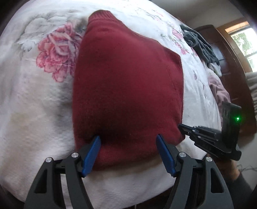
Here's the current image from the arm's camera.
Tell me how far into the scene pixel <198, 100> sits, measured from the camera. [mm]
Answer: 331 mm
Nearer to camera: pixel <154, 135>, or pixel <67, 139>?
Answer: pixel <67, 139>
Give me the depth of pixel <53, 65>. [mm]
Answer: 96 mm
